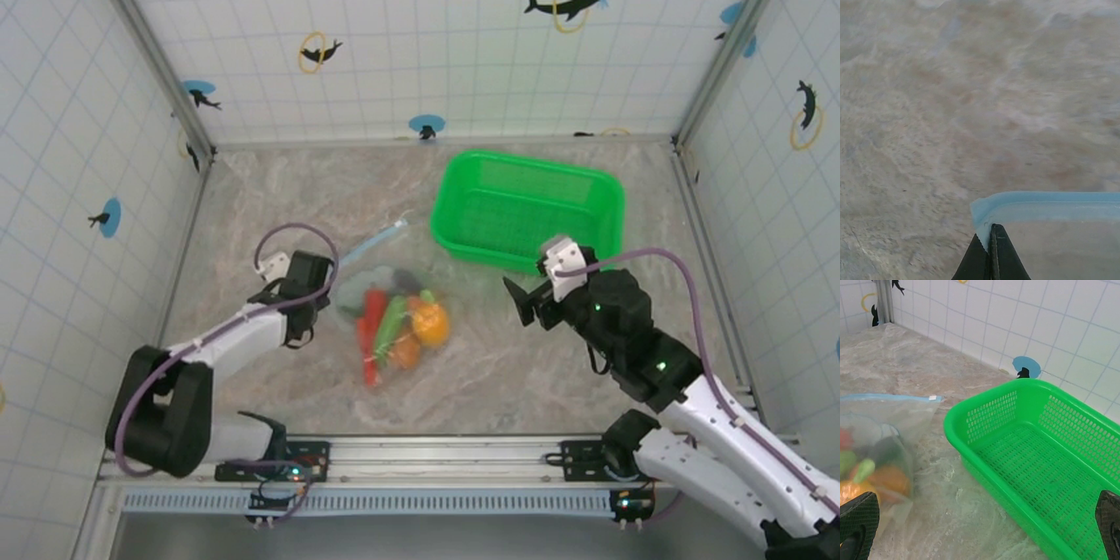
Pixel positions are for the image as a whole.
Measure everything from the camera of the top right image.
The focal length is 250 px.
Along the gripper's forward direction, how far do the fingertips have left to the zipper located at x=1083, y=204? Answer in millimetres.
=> Something like 50 millimetres.
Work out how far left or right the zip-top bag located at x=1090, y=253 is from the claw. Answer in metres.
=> Something like 0.059 metres to the right.
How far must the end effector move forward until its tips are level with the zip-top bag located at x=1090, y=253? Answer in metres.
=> Roughly 0.032 metres.
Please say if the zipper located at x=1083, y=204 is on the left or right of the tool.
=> Right, as far as I can tell.
